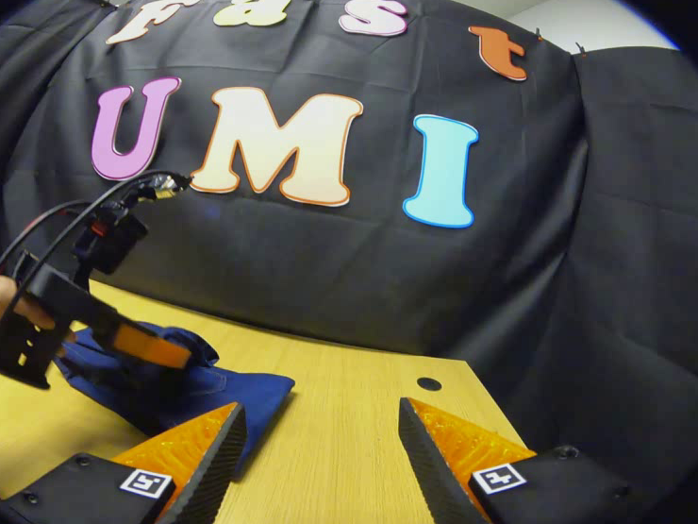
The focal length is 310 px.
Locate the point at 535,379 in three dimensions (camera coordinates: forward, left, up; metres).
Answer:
(0.704, -0.560, -0.379)

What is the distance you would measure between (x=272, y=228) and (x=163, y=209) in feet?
0.940

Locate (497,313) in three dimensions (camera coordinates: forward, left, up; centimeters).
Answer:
(70.9, -39.0, -14.8)

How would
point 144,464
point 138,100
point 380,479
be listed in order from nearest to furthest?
point 144,464, point 380,479, point 138,100

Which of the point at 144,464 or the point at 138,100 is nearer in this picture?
the point at 144,464

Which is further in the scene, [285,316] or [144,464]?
[285,316]

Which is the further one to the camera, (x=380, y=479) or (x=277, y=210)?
(x=277, y=210)

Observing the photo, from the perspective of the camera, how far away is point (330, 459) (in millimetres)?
318

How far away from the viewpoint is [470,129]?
608 mm

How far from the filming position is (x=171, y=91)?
530 mm

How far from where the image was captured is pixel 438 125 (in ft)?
1.985

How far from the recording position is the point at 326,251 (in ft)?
2.135

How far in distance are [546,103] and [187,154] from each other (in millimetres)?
972

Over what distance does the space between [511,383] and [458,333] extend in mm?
314

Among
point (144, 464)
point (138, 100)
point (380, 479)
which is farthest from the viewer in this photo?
point (138, 100)

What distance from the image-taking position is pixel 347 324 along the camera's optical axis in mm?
697

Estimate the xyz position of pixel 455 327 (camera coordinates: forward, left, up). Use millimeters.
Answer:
(711, -270, -182)

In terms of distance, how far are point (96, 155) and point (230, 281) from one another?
57.4cm

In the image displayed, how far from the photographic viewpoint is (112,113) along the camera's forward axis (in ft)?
1.722

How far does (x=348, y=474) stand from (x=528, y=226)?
2.327ft

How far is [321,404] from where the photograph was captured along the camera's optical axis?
44.9cm

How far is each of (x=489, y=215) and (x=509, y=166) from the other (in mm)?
156

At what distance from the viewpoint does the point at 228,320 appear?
2.315ft
